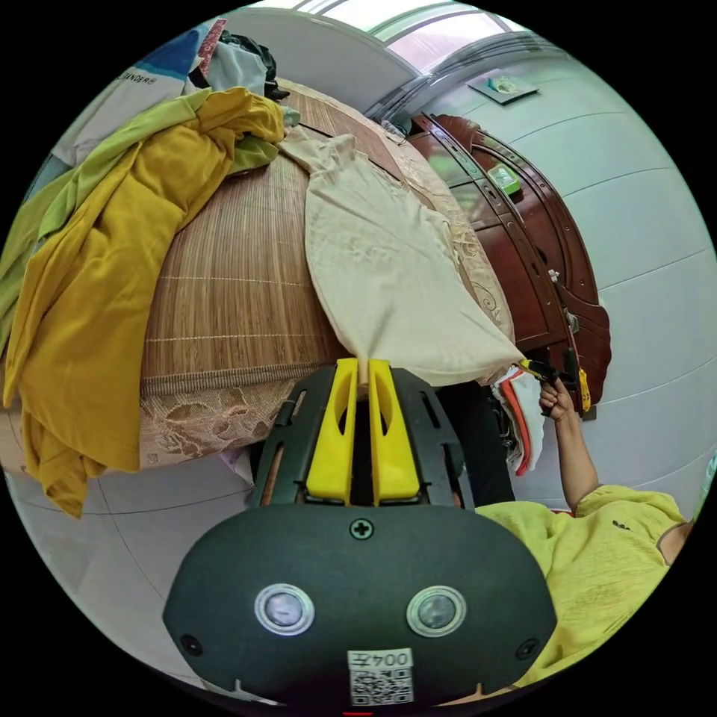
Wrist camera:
How far off is the surface at (199, 444) from whoever took this picture?
1: 22.1 cm 2: 48.3 cm 3: 32.7 cm 4: 15.0 cm
-> 1
How far off is the surface at (259, 518) from whoever took this picture?
1: 8.6 cm 2: 4.7 cm
-> 2
How far off is the surface at (216, 282) from whoever took this picture?
1: 185.3 cm 2: 93.0 cm 3: 46.7 cm 4: 23.4 cm
-> 4
How far off is the surface at (494, 237) from whoever took this picture?
1: 223.8 cm 2: 104.9 cm
-> 2
